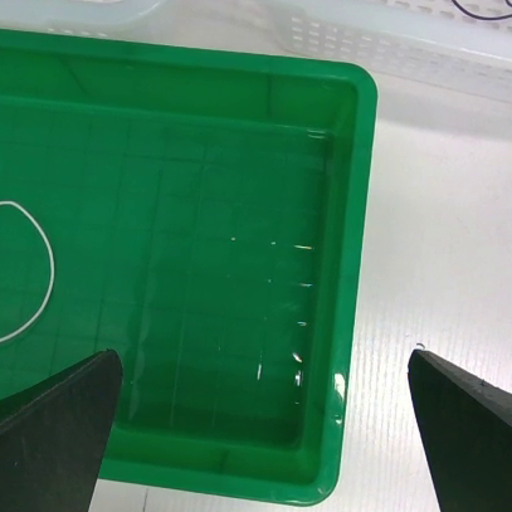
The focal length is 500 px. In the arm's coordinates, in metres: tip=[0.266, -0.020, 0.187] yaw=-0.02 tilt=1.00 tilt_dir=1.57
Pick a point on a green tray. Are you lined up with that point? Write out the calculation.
Green tray: pixel (191, 180)
Spot straight below the gripper: (275, 361)
Error right in the image ≈ -0.056 m
Error up in the image ≈ 0.123 m
Image right, in the arm's axes = (cos(yaw), sin(yaw)) = (cos(-0.02), sin(-0.02)) = (1.000, -0.020)
Image up, in the arm's axes = (-sin(yaw), cos(yaw)) = (0.020, 1.000)
Move = error right × image right + error up × image up = -0.056 × (1.000, -0.020) + 0.123 × (0.020, 1.000) = (-0.054, 0.124) m
Target = tip + move = (0.266, -0.020) + (-0.054, 0.124) = (0.212, 0.104) m
Length of the move = √((-0.054)² + 0.124²) = 0.135 m
Lined up (within 0.02 m)? 0.135 ≥ 0.02, so no
